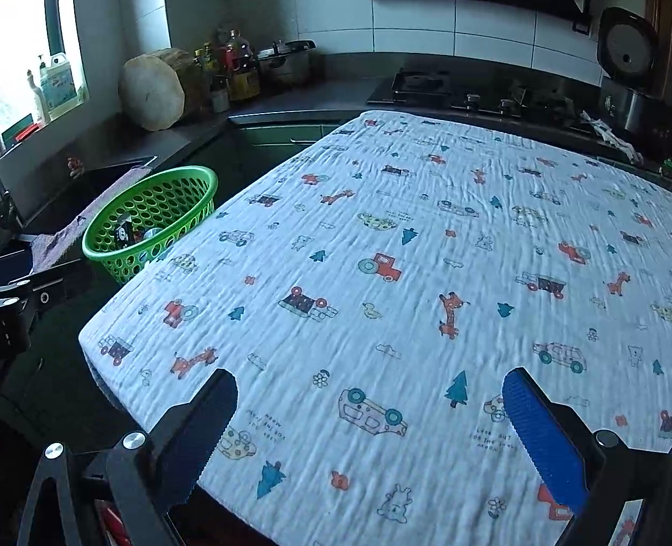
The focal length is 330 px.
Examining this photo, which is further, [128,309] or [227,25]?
[227,25]

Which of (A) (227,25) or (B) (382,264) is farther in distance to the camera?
(A) (227,25)

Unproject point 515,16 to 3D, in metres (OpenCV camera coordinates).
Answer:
(0.669, -1.020, 0.846)

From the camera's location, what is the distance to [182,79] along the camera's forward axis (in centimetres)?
82.5

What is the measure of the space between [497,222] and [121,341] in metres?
0.46

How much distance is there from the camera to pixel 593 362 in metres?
0.22

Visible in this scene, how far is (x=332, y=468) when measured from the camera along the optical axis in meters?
0.20

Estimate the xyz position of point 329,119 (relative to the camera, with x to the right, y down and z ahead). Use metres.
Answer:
(-0.026, -0.451, 0.892)

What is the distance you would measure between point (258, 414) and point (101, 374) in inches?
7.60

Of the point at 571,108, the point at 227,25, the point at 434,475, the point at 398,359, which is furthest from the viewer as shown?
the point at 227,25

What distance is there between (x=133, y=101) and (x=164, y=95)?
196 mm

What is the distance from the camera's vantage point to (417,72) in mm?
1006

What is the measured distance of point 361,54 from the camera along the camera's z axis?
1152mm

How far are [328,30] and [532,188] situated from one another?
1177 millimetres

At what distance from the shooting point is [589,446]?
0.06 m

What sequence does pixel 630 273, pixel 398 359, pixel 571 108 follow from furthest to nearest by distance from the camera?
pixel 571 108 > pixel 630 273 > pixel 398 359

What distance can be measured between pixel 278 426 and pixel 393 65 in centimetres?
136.6

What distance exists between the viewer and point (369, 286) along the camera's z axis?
31.9cm

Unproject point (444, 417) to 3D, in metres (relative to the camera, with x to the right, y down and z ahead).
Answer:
(0.078, 0.105, 0.214)

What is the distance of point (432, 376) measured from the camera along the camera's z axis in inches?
9.47

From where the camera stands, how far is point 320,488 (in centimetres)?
18.7

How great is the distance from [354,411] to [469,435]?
0.285 ft

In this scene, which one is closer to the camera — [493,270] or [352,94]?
[493,270]
